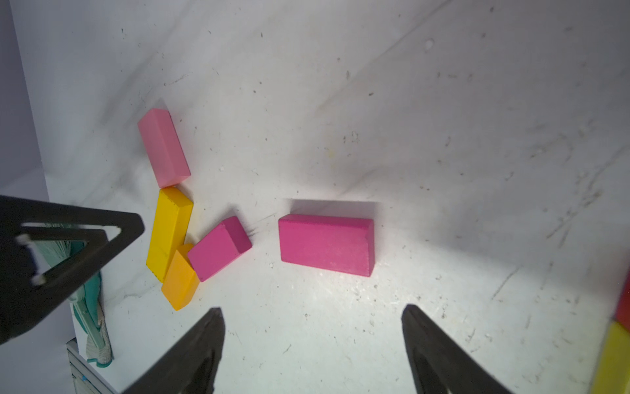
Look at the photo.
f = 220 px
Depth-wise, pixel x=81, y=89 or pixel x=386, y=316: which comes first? pixel x=386, y=316
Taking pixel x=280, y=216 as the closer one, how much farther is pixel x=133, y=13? 4.1 cm
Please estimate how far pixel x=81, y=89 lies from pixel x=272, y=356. 36.4 cm
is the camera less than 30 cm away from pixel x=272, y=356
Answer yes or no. yes
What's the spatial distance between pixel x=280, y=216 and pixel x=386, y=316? 9.4 cm
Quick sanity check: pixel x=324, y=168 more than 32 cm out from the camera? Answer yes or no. no
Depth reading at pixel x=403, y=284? 13.3 cm
